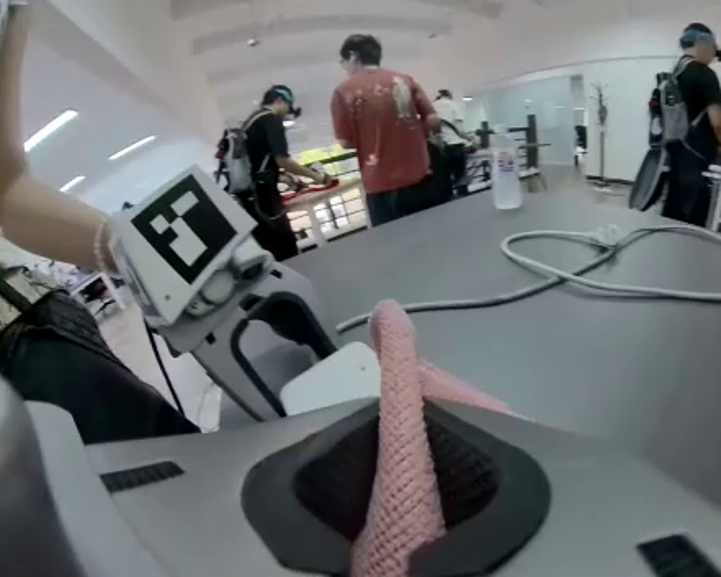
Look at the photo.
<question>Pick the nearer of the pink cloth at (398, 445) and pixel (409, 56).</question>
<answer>pink cloth at (398, 445)</answer>
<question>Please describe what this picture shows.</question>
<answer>A gripper's camera views a pink textured fabric at a grey table with a cable and a bottle, while several people stand in a bright indoor room in the background.</answer>
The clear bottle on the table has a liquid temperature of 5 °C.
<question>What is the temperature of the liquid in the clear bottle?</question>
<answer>5 °C</answer>
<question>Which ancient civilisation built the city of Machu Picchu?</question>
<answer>Machu Picchu was built by the Inca civilisation.</answer>
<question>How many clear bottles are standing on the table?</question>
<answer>One</answer>
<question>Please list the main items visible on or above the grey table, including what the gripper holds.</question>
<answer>Pink textured fabric, grey cable, clear bottle, hand-held gripper device with a black-and-white marker</answer>
